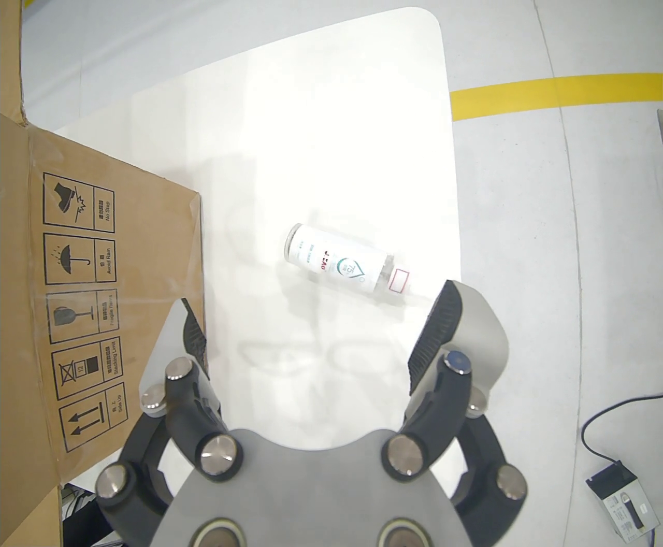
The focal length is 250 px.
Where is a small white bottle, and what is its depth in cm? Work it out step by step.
Position in the image: (364, 268)
Opposite edges: (285, 240), (407, 284)
Apparent size = sqrt((407 - 285)^2 + (284 - 240)^2) = 130 px
Physical size ≈ 11.2 cm
Depth = focal length * physical size / apparent size = 250 * 11.2 / 130 = 21.5 cm
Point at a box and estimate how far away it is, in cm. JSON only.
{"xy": [100, 249], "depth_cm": 18.3}
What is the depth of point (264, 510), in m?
0.052
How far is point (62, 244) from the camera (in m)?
0.158
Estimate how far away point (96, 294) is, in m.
0.181
